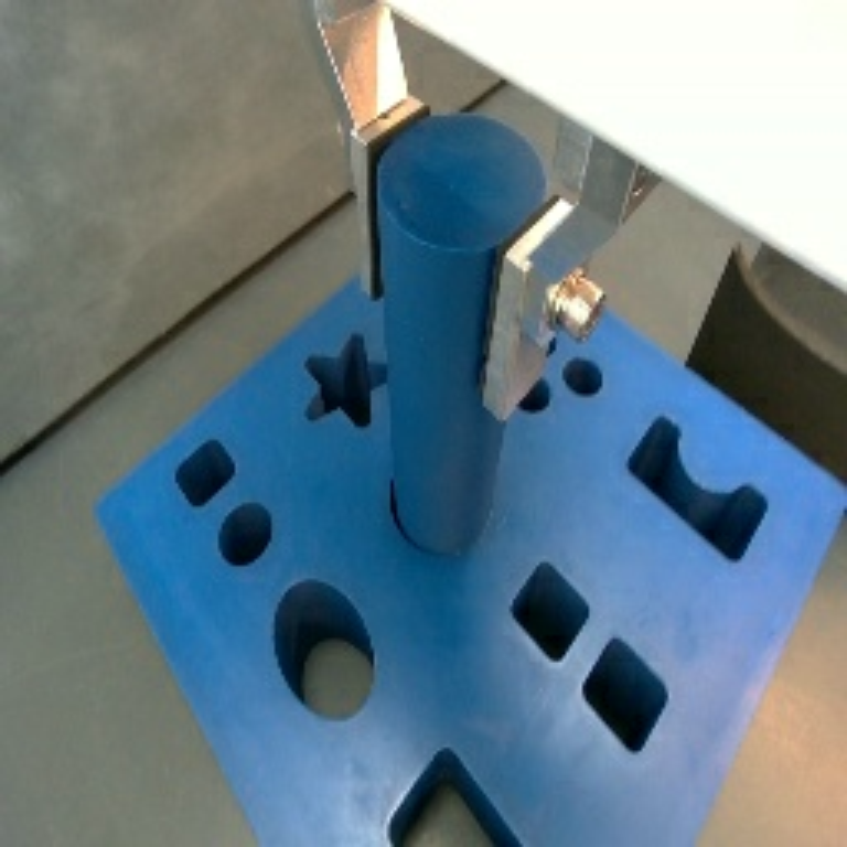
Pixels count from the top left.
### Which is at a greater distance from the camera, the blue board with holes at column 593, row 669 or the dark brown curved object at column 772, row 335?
dark brown curved object

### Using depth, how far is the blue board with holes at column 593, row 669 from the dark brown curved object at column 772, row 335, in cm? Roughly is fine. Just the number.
15

